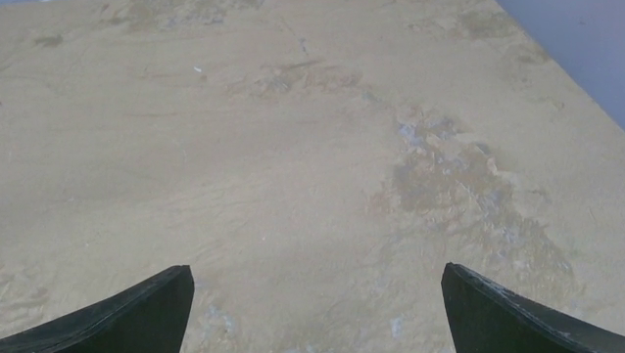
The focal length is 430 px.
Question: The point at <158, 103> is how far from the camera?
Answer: Approximately 0.320 m

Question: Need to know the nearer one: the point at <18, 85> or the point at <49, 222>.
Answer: The point at <49, 222>

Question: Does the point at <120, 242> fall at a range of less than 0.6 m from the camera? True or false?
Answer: True

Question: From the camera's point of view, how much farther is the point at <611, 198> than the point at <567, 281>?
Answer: Approximately 0.036 m

